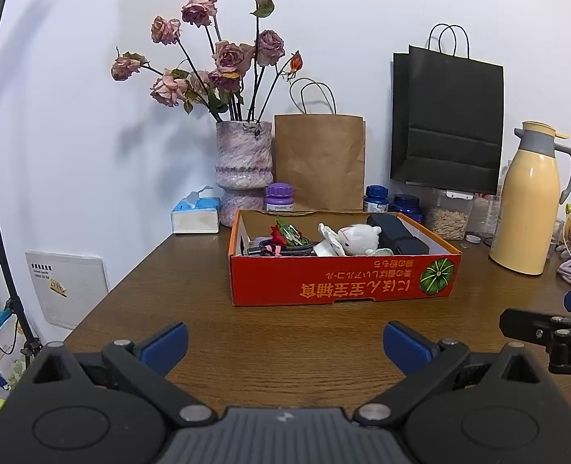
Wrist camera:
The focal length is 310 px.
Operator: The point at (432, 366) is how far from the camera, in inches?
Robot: 3.0 in
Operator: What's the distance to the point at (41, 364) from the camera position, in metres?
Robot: 0.064 m
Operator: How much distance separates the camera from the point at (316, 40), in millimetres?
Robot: 648 mm
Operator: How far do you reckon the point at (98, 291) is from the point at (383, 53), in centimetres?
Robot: 112.6 cm
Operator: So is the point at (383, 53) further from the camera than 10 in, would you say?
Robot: yes
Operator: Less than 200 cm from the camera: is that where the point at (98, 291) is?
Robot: yes
